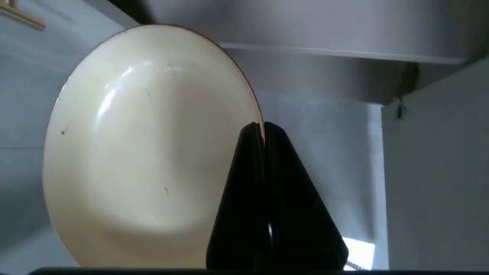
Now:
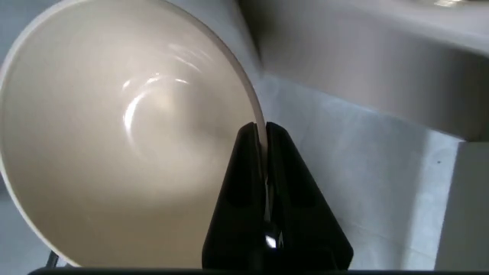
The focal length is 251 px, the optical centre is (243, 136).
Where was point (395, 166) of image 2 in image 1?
[349, 138]
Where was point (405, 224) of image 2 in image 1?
[368, 183]
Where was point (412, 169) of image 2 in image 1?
[363, 138]
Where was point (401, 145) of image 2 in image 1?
[350, 120]
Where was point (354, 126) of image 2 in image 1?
[310, 113]
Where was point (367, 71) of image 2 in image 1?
[298, 70]
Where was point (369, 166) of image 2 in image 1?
[329, 143]
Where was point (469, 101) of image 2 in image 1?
[377, 77]
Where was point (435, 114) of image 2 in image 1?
[356, 91]
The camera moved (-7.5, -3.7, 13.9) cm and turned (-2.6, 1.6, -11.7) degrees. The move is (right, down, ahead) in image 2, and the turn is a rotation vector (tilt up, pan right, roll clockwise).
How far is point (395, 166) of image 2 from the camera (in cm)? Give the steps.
Match in image 1: (349, 138)
Lens distortion: small
Corrected for the turn = (349, 138) rotated by (2.6, -1.6, 11.7) degrees = (339, 147)
Disparity in x = 339 - 395 = -56 px
Pixels from centre = 339 - 243 = 96 px
Depth = (focal length * move right - pixels from centre * move ahead) / disparity = (251 * (-7.5) - 96 * 13.9) / (-56) = (-1882.5 - 1334.4) / (-56) = -3216.9 / (-56) = 57.4 cm
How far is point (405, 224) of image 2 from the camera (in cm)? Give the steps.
Match in image 1: (368, 183)
Lens distortion: small
Corrected for the turn = (368, 183) rotated by (2.6, -1.6, 11.7) degrees = (348, 194)
Disparity in x = 348 - 405 = -57 px
Pixels from centre = 348 - 243 = 105 px
Depth = (focal length * move right - pixels from centre * move ahead) / disparity = (251 * (-7.5) - 105 * 13.9) / (-57) = (-1882.5 - 1459.5) / (-57) = -3342 / (-57) = 58.6 cm
